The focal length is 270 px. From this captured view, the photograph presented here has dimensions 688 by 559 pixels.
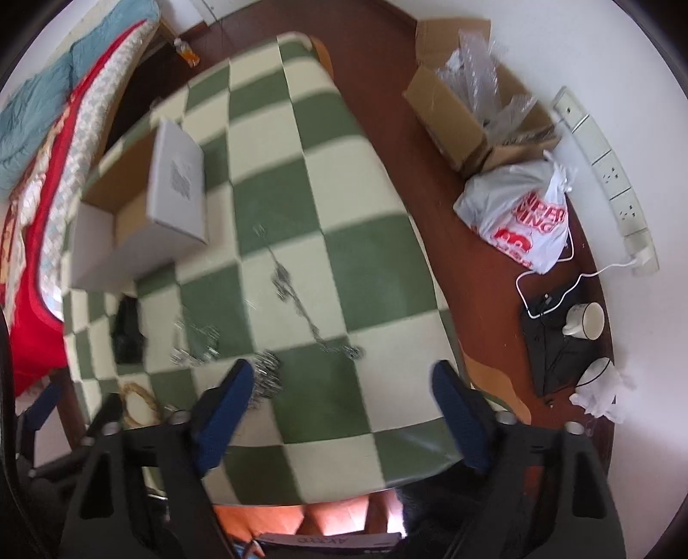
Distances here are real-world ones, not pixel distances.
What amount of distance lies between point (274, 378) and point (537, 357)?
0.619m

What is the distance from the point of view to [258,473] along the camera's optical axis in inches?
7.30

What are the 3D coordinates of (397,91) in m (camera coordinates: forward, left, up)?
(0.654, -0.175, 0.638)

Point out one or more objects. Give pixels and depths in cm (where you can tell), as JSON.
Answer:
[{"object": "long thin necklace", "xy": [300, 301]}, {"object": "brown carton", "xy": [465, 125], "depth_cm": 43.3}, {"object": "white plastic bag", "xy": [520, 219], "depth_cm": 40.9}, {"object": "cup", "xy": [585, 323]}, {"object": "chunky silver chain", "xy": [267, 379]}]

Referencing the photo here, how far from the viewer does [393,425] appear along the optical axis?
0.173 m

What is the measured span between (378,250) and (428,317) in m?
0.059

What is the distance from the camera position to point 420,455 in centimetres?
16.6

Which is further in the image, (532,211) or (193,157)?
(532,211)

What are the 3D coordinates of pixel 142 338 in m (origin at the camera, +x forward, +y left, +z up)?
(0.214, 0.206, -0.047)

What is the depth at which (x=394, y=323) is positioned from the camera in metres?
0.180

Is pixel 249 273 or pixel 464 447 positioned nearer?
pixel 464 447

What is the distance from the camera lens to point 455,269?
57.6 centimetres

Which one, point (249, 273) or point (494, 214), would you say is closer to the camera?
point (249, 273)

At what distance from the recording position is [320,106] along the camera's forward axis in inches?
8.16

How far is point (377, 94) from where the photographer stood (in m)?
0.663

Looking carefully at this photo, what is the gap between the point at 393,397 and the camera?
0.175 m

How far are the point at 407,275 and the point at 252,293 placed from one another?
118 mm

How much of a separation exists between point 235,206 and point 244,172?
0.113ft
